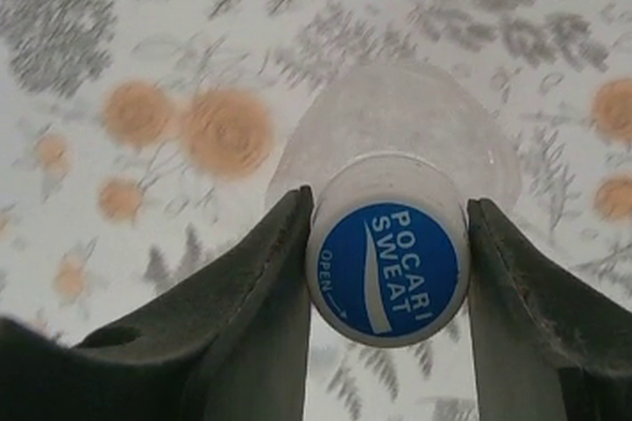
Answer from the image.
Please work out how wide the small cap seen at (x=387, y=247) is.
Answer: 2.7 centimetres
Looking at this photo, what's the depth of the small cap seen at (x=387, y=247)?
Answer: 11.6 centimetres
